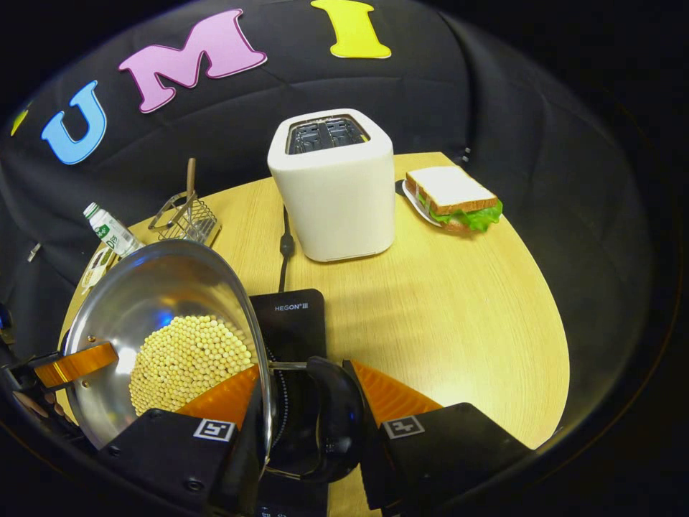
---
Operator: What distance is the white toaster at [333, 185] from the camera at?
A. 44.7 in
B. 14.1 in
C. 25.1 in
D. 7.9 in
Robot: D
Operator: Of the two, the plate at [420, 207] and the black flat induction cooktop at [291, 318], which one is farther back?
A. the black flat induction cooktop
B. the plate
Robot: B
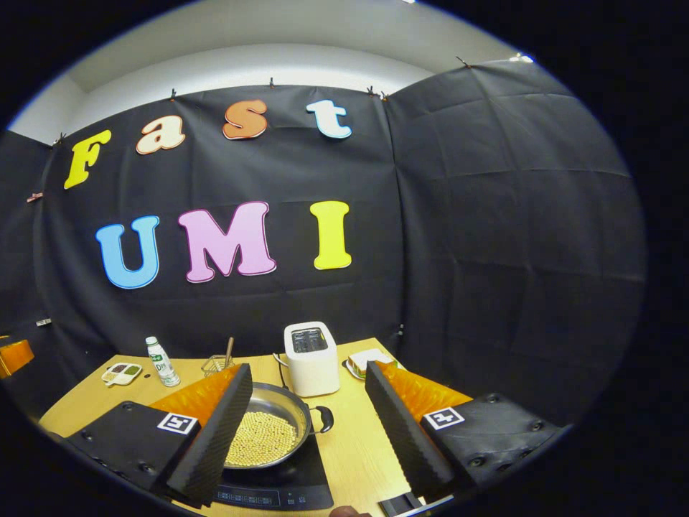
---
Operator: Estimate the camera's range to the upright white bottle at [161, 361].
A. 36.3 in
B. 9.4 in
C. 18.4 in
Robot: C
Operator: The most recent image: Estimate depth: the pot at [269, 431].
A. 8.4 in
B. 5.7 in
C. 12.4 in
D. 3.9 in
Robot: C
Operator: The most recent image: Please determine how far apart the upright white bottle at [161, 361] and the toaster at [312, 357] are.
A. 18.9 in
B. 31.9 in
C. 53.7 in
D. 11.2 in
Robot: A
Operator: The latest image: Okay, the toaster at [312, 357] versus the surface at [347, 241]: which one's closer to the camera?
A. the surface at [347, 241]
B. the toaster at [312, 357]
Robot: B
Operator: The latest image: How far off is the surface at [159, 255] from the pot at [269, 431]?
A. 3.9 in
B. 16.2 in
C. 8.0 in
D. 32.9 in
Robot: D
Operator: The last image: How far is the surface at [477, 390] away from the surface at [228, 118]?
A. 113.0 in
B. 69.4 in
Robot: B
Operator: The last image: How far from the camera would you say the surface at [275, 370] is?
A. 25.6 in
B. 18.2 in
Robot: A
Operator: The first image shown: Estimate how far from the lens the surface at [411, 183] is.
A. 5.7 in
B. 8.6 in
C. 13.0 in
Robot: C
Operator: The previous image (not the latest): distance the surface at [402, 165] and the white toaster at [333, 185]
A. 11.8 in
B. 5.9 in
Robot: A
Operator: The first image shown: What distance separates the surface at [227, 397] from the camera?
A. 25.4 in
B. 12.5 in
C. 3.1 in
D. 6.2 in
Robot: C
